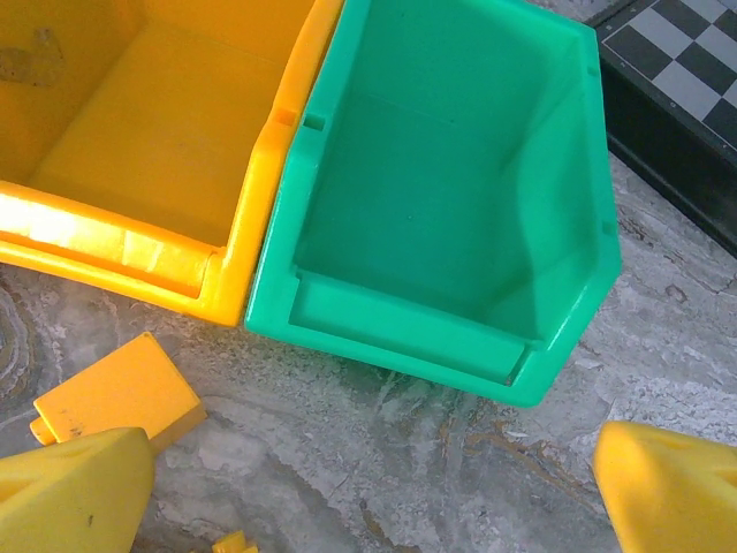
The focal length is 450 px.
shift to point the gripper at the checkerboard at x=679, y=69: right 208 mm / up 70 mm
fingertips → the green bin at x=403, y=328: 76 mm
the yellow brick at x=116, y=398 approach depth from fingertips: 44 mm
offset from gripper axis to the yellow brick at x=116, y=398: left 82 mm / down 25 mm
